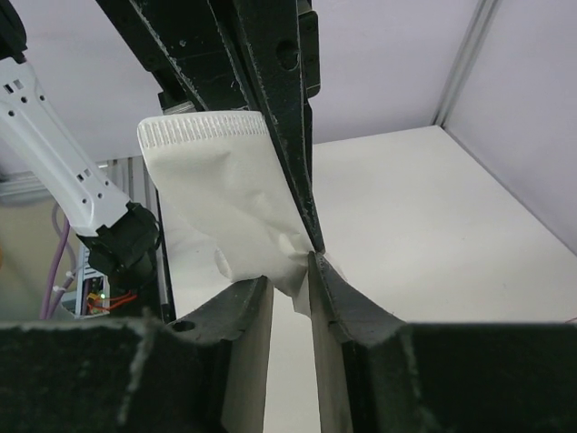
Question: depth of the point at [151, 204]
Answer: 66.9 cm

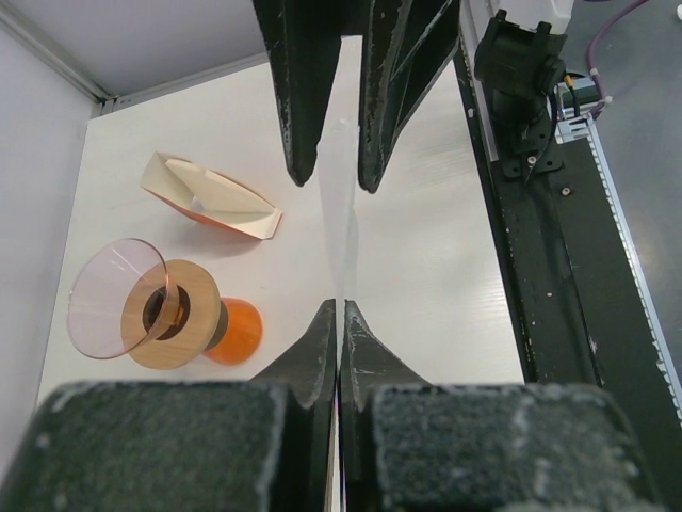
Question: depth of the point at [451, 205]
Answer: 54.2 cm

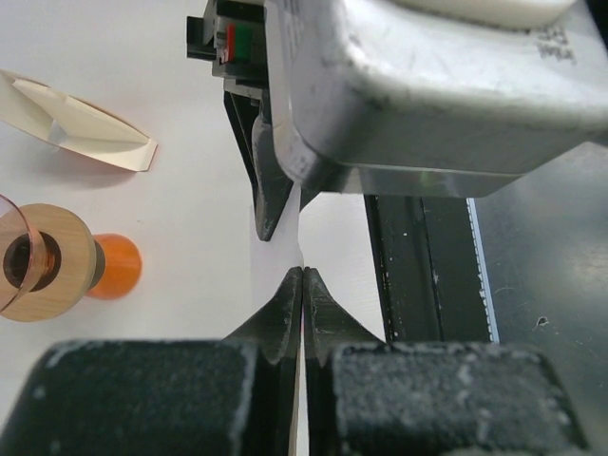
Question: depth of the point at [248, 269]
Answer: 49.9 cm

